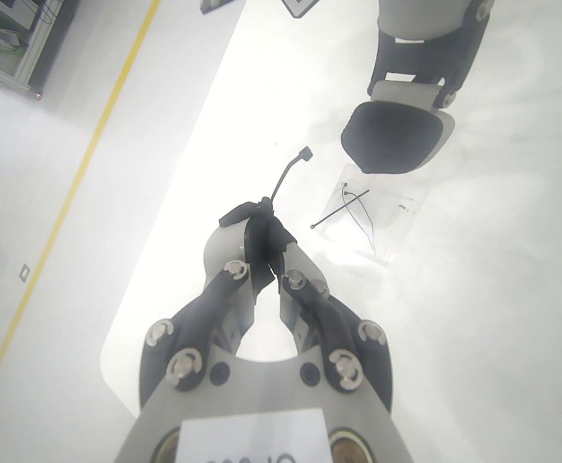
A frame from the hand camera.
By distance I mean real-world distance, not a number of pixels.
How much is the distance from the spot at (148, 81) to the spot at (330, 240)?
6.6 ft
need distance the spot at (40, 352) to the spot at (160, 247)
6.9 ft
Which has the larger distance to the camera, the spot at (148, 81) or the spot at (160, 247)?
the spot at (148, 81)
Guess how far the spot at (330, 240) is from the lens.
1.0 ft
Of the spot at (145, 58) and the spot at (106, 437), which is a longer way from the camera?
the spot at (145, 58)
For this image, determine the depth of the spot at (226, 88).
1.3 ft
Would you say the spot at (40, 352) sits under 3 ft away from the camera? Answer yes or no.
no
